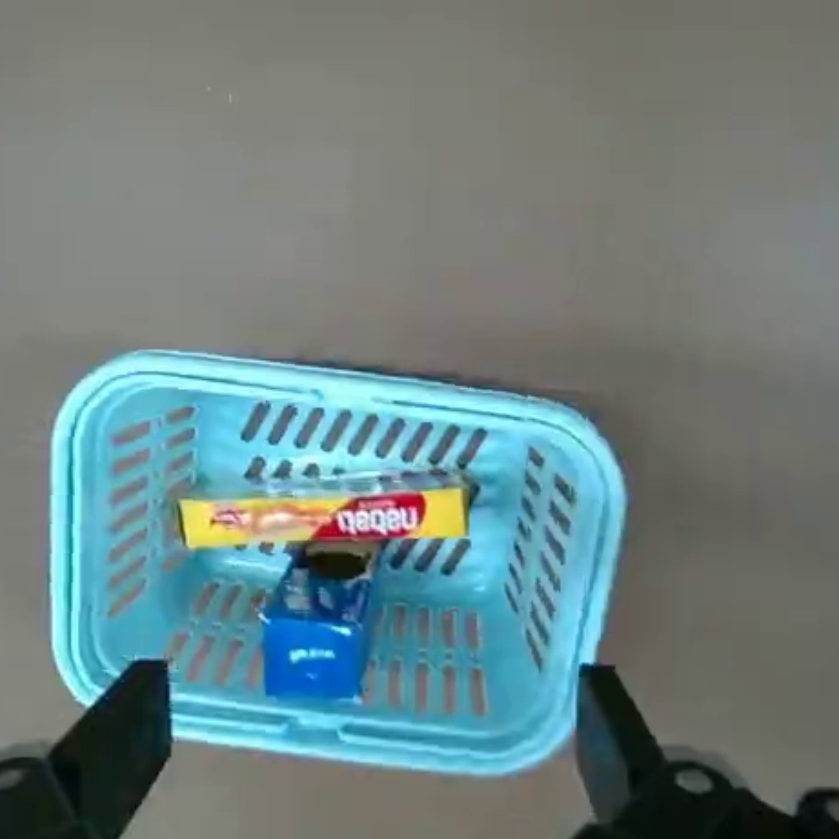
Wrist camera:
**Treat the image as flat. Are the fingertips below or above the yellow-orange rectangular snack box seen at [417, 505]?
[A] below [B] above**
[A]

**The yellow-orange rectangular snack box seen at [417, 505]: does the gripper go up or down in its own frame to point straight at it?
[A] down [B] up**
[A]

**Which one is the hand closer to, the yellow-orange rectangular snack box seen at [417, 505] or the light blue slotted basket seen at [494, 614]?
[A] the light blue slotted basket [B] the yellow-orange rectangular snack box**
[B]

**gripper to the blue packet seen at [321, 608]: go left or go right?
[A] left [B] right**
[A]

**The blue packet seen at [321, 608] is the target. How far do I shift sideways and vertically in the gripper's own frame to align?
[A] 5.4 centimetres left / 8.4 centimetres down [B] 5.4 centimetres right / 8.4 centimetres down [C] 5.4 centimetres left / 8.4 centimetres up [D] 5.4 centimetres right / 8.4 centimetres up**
[A]

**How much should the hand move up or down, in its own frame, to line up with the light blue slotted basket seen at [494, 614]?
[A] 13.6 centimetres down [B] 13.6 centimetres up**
[A]

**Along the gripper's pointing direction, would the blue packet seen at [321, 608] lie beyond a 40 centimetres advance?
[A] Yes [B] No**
[B]

